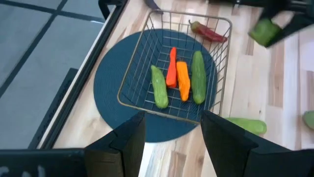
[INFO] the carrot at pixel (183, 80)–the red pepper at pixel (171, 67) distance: 55 millimeters
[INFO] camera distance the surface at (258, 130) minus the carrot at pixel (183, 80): -76 millimeters
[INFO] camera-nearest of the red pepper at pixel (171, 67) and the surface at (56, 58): the red pepper at pixel (171, 67)
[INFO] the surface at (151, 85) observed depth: 488 millimeters
